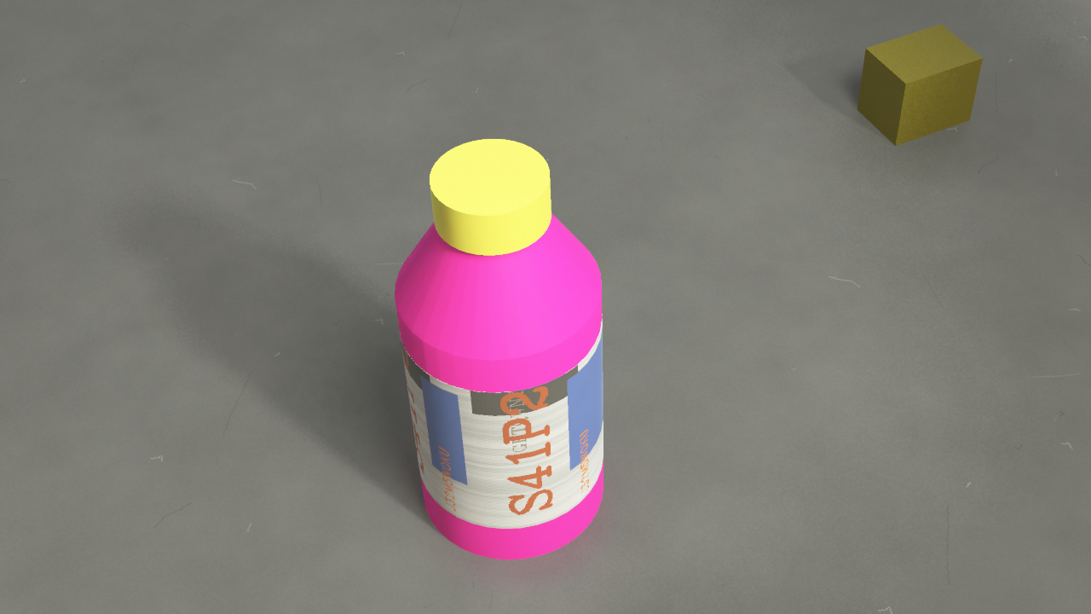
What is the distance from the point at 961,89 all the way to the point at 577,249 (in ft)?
0.78

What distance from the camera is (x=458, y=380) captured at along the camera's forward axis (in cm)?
38.1

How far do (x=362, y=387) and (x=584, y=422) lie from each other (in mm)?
105

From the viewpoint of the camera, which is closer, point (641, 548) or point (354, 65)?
point (641, 548)

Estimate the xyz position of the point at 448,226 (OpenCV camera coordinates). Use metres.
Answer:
(-0.024, -0.020, 0.364)

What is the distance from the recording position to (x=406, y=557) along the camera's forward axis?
0.43m

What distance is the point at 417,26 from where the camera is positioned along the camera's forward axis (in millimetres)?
634

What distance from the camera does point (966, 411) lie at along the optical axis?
0.47 metres

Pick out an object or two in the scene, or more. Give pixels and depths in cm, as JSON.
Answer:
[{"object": "block", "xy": [919, 83], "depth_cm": 54.7}]

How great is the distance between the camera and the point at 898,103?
21.76 inches

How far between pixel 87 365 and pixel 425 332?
170 millimetres

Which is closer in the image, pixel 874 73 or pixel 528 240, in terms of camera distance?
pixel 528 240

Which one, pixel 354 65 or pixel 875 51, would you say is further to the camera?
pixel 354 65

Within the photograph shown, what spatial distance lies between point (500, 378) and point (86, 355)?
0.19m

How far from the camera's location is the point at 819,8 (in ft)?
2.08

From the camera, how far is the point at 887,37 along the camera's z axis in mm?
616

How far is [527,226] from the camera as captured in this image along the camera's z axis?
1.190ft

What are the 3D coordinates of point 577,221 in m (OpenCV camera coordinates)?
(0.012, -0.031, 0.539)
